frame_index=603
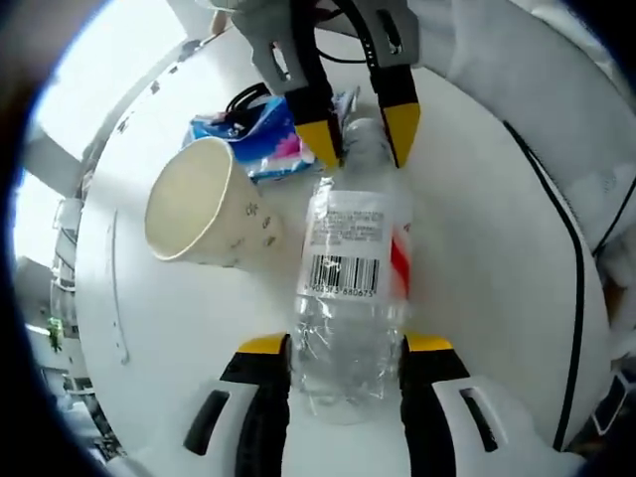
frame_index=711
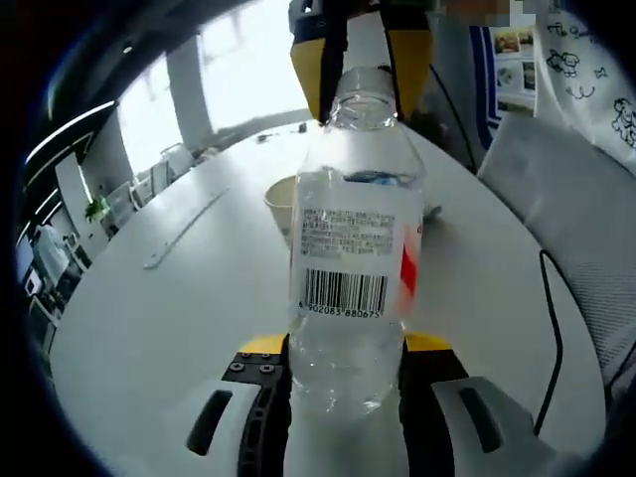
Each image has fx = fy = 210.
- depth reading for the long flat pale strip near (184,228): 33.5 cm
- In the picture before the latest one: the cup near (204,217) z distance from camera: 12.0 cm
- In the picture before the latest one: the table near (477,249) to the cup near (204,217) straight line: 19.3 cm
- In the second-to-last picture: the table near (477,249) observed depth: 12.8 cm
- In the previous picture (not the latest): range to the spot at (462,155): 14.9 cm
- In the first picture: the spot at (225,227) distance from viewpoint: 8.1 cm
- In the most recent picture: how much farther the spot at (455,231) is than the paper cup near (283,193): 3.4 cm
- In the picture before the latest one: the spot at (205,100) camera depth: 25.0 cm
